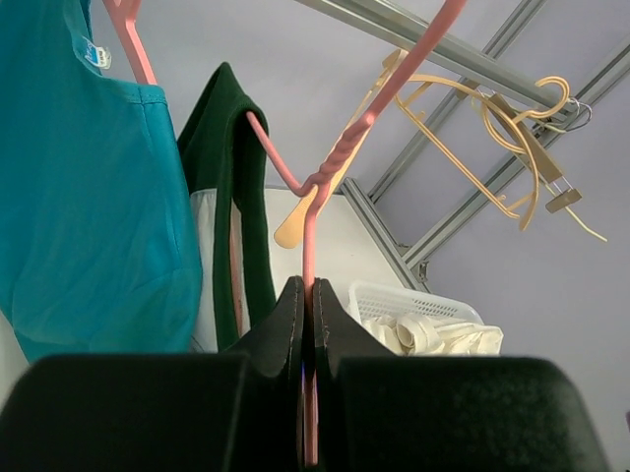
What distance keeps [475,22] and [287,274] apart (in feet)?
2.25

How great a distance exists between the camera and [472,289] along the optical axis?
0.91 metres

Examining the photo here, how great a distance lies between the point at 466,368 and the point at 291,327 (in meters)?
0.07

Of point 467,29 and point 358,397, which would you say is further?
point 467,29

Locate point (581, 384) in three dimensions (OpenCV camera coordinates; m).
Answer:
(0.521, 0.287, 0.746)

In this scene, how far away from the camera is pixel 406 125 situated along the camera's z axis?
101.9cm

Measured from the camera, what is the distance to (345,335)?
0.09m

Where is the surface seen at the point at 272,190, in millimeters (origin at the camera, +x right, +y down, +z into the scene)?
(-110, -123, 959)

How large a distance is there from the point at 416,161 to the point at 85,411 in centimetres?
111.7

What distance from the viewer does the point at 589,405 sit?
29.06 inches

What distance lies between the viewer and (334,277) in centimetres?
85.4

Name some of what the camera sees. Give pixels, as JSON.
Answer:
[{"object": "t-shirt", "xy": [221, 147]}, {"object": "pink hanger", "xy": [310, 241]}]

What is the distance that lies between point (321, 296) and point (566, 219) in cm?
79.8

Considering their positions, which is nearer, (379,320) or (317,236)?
(379,320)

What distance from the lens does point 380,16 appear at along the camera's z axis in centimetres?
37.5

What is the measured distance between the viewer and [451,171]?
0.99 metres

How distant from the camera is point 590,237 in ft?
2.35

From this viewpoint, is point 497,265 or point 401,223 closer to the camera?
point 497,265
